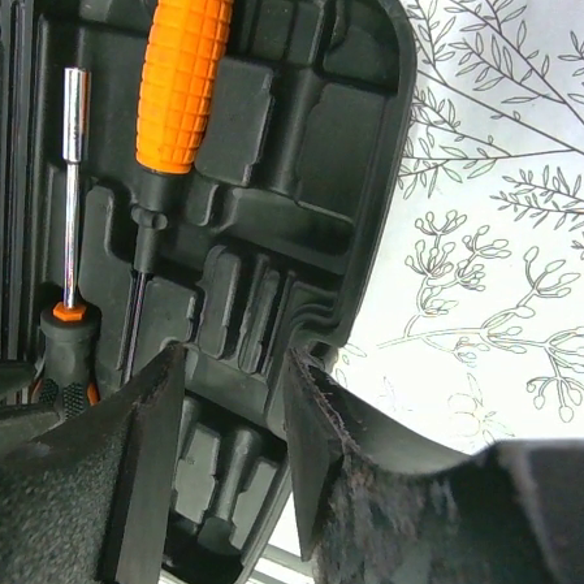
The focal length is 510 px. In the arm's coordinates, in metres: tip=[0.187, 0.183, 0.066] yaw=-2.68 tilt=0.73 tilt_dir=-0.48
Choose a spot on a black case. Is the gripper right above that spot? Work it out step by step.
Black case: at (272, 242)
Where the gripper would land: (281, 319)
Gap right in the picture: about -0.009 m
Gap up in the picture: about 0.025 m
Picture right, in the arm's axes = (cos(yaw), sin(yaw)) = (cos(-2.68), sin(-2.68)) = (-0.895, -0.445)
Picture up, in the arm's axes = (-sin(yaw), cos(yaw)) = (0.445, -0.895)
Move = gap right * picture right + gap up * picture up = -0.009 * (-0.895, -0.445) + 0.025 * (0.445, -0.895) = (0.019, -0.018) m
Target = tip + move = (0.187, 0.183) + (0.019, -0.018) = (0.206, 0.165) m
Length of the move = sqrt(0.019^2 + (-0.018)^2) = 0.026 m
Lined up (within 0.02 m)? 0.026 >= 0.02, so no
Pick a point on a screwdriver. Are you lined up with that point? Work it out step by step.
Screwdriver: at (191, 22)
Where the gripper would land: (281, 319)
Gap right in the picture: about -0.029 m
Gap up in the picture: about 0.096 m
Picture right, in the arm's axes = (cos(yaw), sin(yaw)) = (cos(-2.68), sin(-2.68)) = (-0.895, -0.445)
Picture up, in the arm's axes = (-sin(yaw), cos(yaw)) = (0.445, -0.895)
Move = gap right * picture right + gap up * picture up = -0.029 * (-0.895, -0.445) + 0.096 * (0.445, -0.895) = (0.069, -0.073) m
Target = tip + move = (0.187, 0.183) + (0.069, -0.073) = (0.256, 0.110) m
Length of the move = sqrt(0.069^2 + (-0.073)^2) = 0.100 m
Lined up (within 0.02 m)? 0.100 >= 0.02, so no
